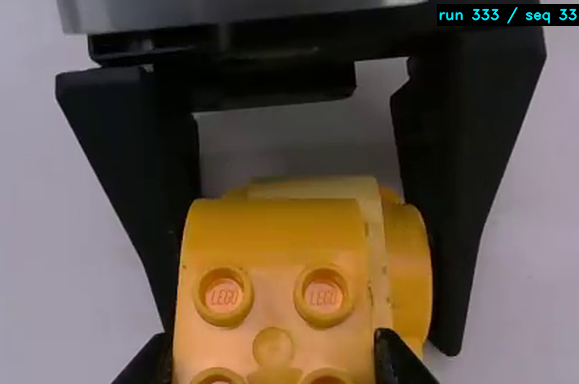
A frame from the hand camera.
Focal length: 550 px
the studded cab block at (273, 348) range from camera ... 9cm.
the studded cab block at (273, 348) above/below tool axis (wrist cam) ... 1cm up.
